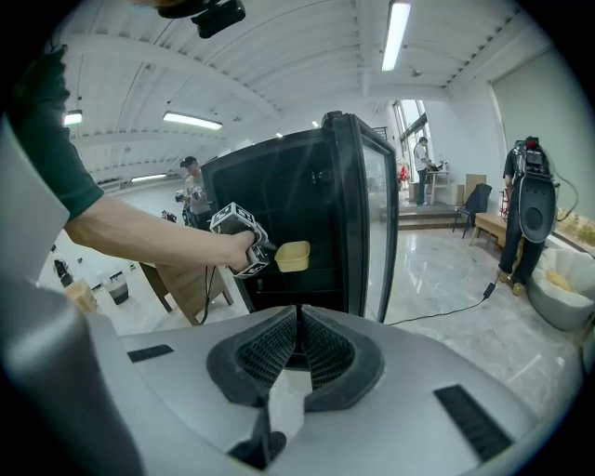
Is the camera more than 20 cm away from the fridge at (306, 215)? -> yes
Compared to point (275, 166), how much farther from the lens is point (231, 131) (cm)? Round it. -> 257 cm
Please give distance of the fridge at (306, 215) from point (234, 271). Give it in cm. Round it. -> 25 cm
